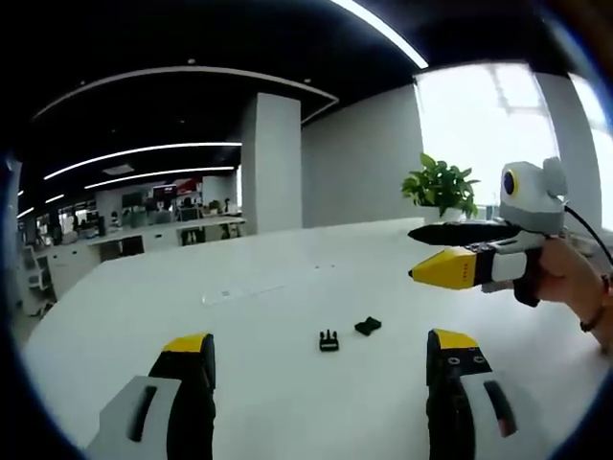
distance camera to point column 397, row 319: 22.6 cm
far object point column 398, row 333 vs point column 271, row 285: point column 271, row 285
Euclidean distance point column 399, row 223 to point column 268, row 141: 211.5 cm
distance from camera to point column 268, row 141: 246.5 cm
measured depth of point column 181, row 191: 422.2 cm
estimated 3D distance, point column 149, row 262 to point column 398, row 333: 60.8 cm
distance camera to point column 399, row 223: 121.6 cm
